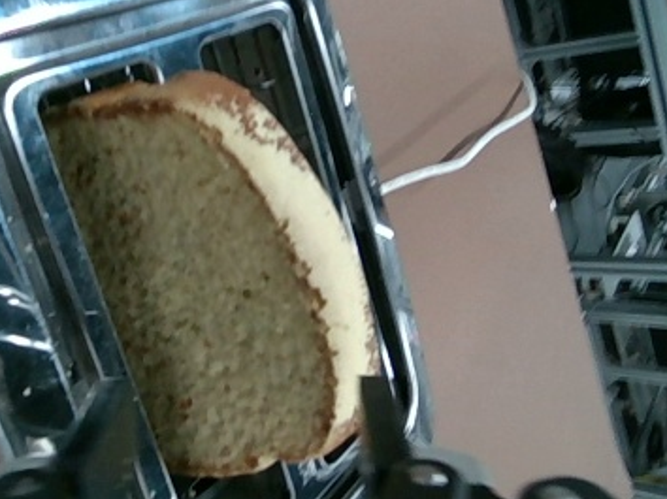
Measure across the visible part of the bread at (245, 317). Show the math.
Actual size ≈ 9.8 cm
Endpoints: (161, 84), (298, 463)
Apparent size = √((298 - 161)² + (463 - 84)²) = 403 px
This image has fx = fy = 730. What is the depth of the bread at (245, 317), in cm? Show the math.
Depth = focal length × actual size / apparent size = 730 × 9.8 / 403 = 17.8 cm
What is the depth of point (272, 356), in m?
0.172
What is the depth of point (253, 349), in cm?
17.4
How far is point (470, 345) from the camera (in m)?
0.646
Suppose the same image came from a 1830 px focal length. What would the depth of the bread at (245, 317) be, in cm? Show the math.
Depth = focal length × actual size / apparent size = 1830 × 9.8 / 403 = 44.5 cm
